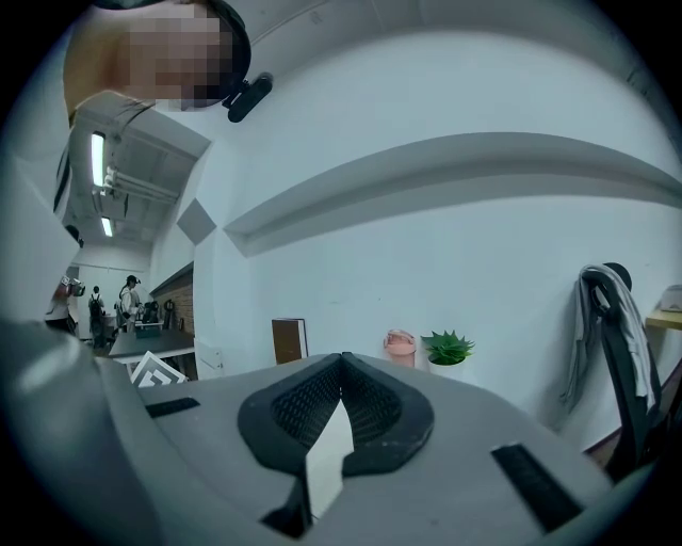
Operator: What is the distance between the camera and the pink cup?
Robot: 16.6in
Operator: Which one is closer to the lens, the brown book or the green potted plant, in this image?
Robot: The green potted plant
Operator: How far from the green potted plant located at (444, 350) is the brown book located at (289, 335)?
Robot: 21.9in
